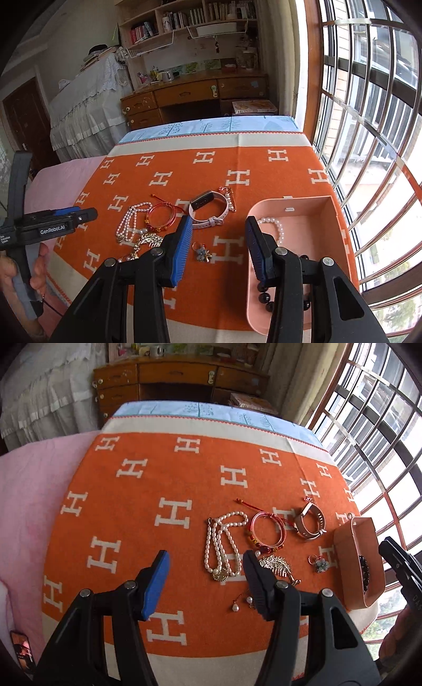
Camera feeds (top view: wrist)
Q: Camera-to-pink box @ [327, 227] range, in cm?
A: 20.0
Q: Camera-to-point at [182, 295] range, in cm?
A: 17.9
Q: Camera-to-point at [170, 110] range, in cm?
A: 120.3
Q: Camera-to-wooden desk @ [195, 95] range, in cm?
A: 104.0
